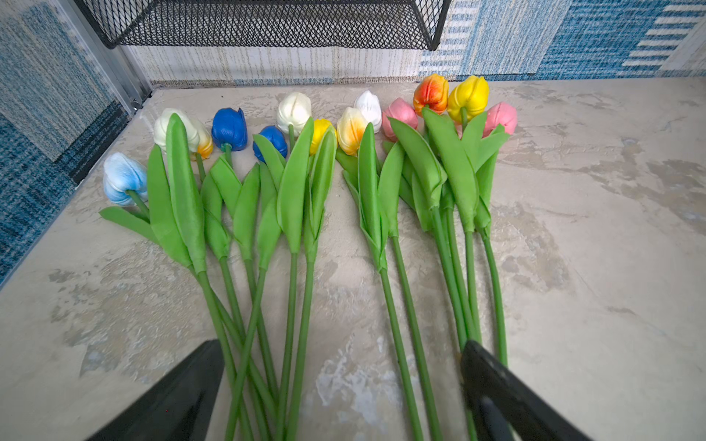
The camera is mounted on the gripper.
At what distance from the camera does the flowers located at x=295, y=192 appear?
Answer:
Its depth is about 7.7 inches.
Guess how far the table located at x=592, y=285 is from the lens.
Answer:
Maybe 7.2 inches.
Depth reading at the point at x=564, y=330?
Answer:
Approximately 6.4 inches.
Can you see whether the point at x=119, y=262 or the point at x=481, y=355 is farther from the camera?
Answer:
That's the point at x=119, y=262.
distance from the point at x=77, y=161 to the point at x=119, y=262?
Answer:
I get 8.5 inches.
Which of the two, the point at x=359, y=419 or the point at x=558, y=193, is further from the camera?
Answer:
That's the point at x=558, y=193.
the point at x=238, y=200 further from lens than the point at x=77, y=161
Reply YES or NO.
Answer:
NO
